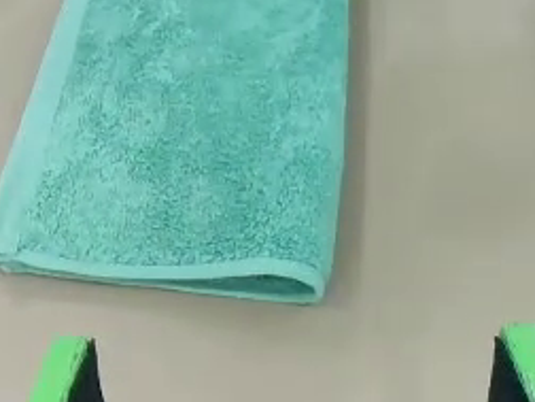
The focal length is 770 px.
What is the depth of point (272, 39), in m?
0.43
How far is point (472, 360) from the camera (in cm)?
33.6
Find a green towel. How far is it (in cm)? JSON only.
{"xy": [177, 162], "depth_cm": 38.5}
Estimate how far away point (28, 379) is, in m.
0.32
